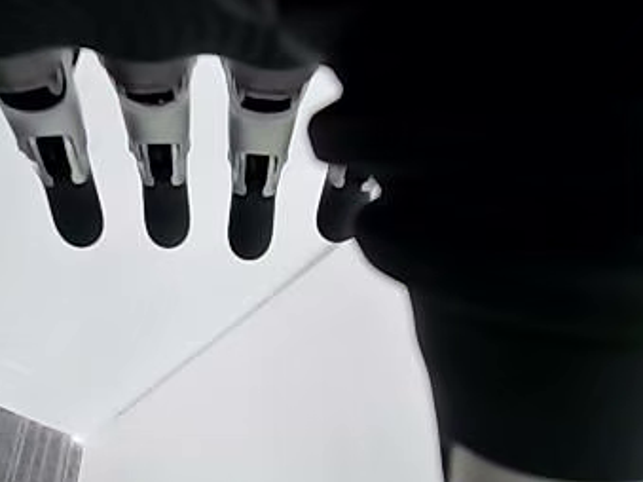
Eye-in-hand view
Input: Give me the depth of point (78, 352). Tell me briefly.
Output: That's 71.3 cm.
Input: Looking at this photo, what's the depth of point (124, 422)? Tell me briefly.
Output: 76.9 cm or so.
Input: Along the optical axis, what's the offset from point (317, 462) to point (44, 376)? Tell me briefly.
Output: The gap is 25.1 cm.
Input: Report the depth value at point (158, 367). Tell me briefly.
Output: Roughly 74.6 cm from the viewpoint.
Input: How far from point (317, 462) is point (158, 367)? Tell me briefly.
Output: Close to 34.2 cm.
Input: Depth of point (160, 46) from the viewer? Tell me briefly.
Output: 7.3 cm, roughly.
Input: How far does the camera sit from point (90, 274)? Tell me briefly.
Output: I'd estimate 64.4 cm.
